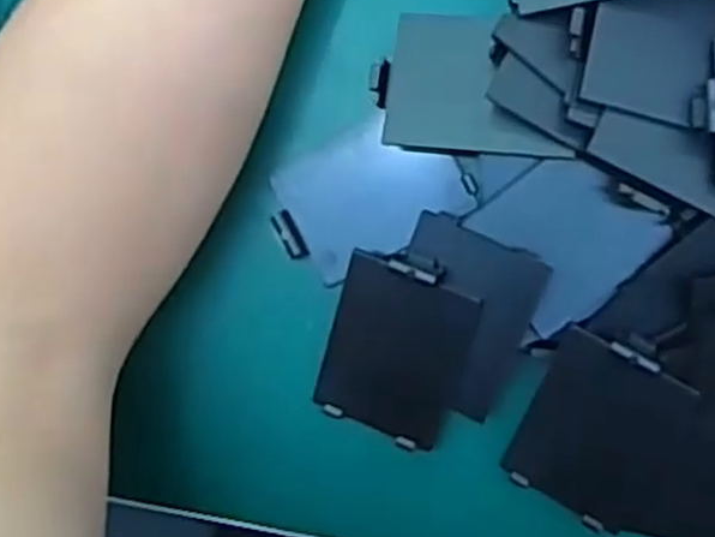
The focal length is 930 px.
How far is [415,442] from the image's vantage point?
1.043 feet

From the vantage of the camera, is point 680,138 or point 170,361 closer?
point 680,138

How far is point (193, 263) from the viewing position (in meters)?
0.317

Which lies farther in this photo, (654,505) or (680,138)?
(654,505)

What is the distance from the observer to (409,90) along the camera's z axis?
30.0 cm

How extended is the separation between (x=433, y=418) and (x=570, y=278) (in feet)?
0.218

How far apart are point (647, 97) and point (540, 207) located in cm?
4.9

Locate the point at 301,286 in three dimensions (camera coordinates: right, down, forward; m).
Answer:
(-0.019, 0.006, 0.325)

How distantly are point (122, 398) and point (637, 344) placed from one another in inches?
6.59

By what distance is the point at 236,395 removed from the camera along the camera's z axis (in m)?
0.322

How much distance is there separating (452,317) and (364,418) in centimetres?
5.0

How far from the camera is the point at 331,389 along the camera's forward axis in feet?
1.056

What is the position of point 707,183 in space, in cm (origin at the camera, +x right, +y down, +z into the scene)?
(10.4, -2.5, 27.3)

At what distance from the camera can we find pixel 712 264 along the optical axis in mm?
282

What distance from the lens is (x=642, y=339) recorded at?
28.6 cm

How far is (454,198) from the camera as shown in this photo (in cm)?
31.4

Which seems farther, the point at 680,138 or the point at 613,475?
the point at 613,475

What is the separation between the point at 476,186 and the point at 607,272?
5.1 cm

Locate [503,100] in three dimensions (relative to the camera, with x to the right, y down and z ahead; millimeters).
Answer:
(45, -51, 284)

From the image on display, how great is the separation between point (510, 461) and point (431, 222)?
0.088m

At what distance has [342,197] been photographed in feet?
1.054
